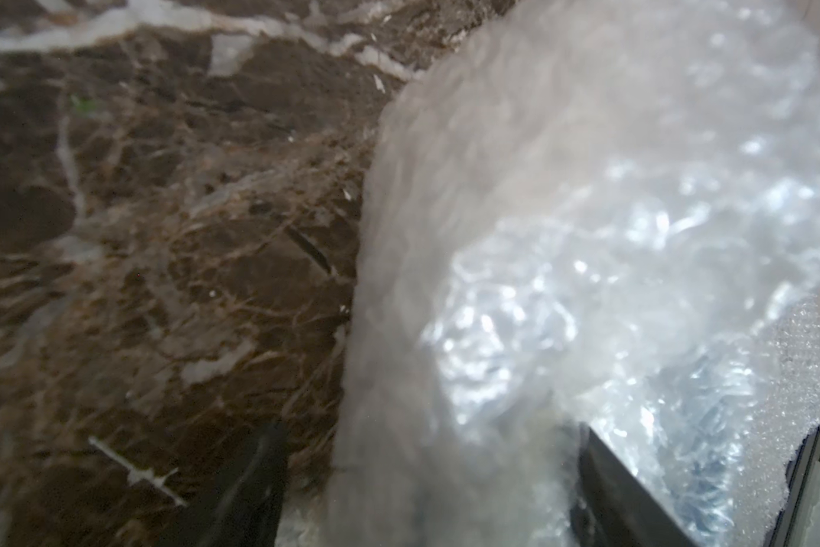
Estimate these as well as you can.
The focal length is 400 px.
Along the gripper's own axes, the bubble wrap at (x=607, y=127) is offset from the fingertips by 2.8 cm to the right, 7.2 cm up and 0.4 cm back.
